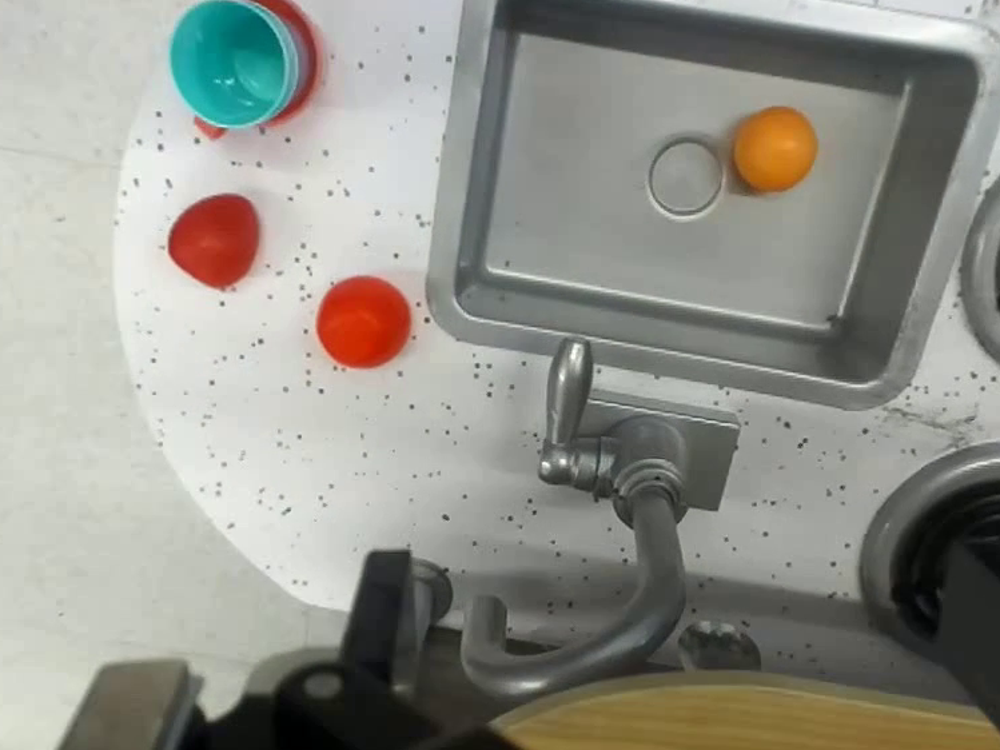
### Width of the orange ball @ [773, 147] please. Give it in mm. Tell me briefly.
Somewhere near 41 mm.

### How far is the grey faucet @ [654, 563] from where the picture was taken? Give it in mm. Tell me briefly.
It's 404 mm away.

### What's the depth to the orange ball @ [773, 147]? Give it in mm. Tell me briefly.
About 493 mm from the camera.

